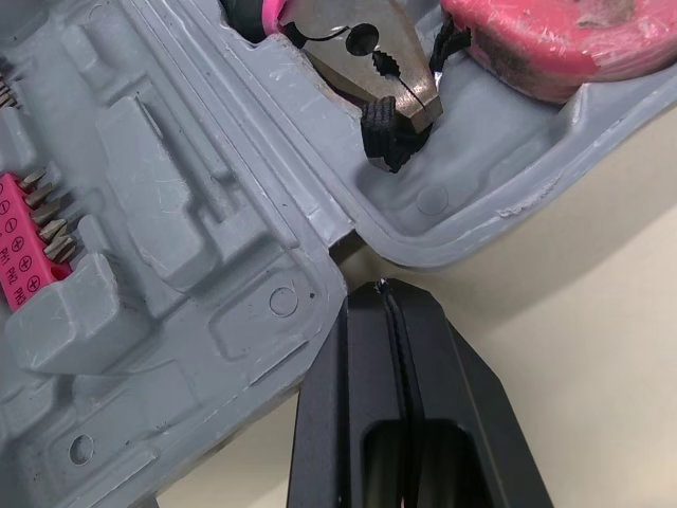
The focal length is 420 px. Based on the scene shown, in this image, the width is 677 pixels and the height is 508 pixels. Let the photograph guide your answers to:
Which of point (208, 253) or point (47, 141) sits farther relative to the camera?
point (47, 141)

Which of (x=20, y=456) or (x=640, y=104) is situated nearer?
(x=640, y=104)

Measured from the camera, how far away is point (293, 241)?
0.097 meters

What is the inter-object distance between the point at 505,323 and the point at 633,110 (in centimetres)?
5.3

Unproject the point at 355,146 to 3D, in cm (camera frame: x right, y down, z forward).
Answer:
(0.4, -2.7, 10.5)

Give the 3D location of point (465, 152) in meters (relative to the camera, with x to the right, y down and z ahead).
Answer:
(0.032, -0.026, 0.106)

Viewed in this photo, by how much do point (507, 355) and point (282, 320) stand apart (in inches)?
2.20

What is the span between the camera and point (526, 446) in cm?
5.9

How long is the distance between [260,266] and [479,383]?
64 mm

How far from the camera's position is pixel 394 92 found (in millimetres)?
106

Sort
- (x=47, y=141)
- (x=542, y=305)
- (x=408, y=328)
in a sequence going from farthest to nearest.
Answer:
(x=47, y=141) → (x=542, y=305) → (x=408, y=328)

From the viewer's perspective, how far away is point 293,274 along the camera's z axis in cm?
11.3

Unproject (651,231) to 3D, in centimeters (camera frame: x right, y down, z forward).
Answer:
(7.3, -0.5, 9.8)

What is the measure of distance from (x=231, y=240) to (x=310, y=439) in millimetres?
62

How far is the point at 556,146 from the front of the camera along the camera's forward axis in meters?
0.089

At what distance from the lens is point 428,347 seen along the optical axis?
0.069 metres

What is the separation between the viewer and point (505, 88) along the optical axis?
109 millimetres

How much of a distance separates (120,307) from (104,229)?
0.097ft

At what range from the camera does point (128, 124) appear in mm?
125

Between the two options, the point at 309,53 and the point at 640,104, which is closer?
the point at 640,104

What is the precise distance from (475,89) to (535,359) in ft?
0.231

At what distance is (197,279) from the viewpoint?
108 millimetres

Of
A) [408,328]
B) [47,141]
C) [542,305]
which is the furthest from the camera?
[47,141]
